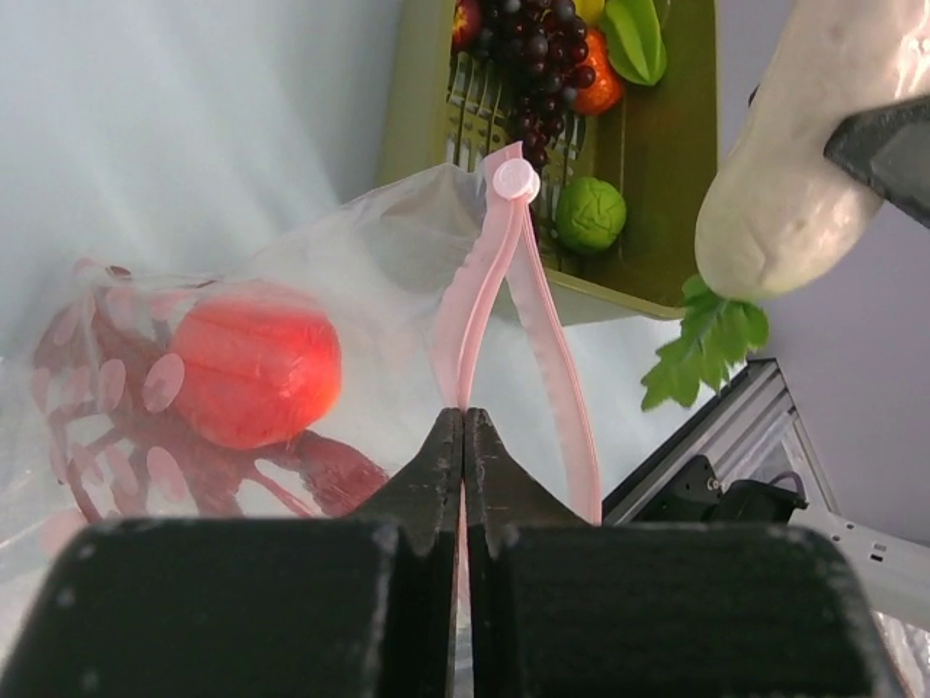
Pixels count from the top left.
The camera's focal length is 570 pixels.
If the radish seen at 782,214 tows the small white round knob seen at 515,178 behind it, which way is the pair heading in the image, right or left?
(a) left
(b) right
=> b
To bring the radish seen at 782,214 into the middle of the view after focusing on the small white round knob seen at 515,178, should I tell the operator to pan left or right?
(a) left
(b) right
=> b
